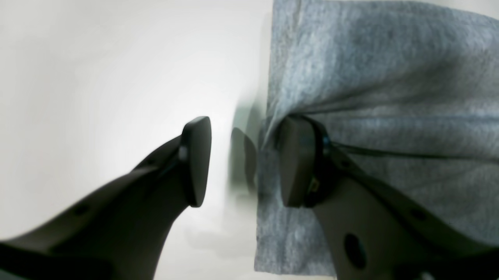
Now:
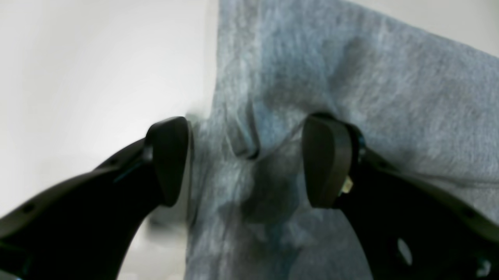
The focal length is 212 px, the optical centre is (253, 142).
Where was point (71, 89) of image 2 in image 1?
[181, 98]
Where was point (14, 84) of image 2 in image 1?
[146, 97]
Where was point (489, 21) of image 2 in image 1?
out of view
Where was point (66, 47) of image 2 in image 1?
[177, 67]
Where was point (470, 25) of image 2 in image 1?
out of view
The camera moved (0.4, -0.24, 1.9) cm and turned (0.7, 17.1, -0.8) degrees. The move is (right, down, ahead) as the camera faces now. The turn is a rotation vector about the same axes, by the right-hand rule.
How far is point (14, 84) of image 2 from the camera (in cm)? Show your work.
Match in image 1: (146, 97)
Lens distortion: too large to triangulate
Depth ≈ 11.0 cm
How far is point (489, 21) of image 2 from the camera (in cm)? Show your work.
Match in image 1: out of view, so can't triangulate
Depth ≈ 15.5 cm
